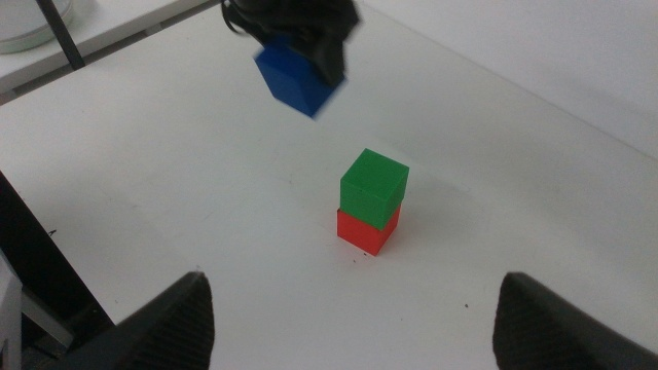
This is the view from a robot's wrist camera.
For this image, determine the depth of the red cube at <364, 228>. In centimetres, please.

47.8 centimetres

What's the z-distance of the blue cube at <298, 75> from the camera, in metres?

0.358 metres

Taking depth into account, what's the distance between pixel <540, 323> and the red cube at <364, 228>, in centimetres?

38.3 centimetres

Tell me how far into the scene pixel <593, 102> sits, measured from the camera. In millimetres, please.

619 millimetres

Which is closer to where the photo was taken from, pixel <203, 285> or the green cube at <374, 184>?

pixel <203, 285>

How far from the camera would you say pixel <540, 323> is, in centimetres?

9.5 centimetres

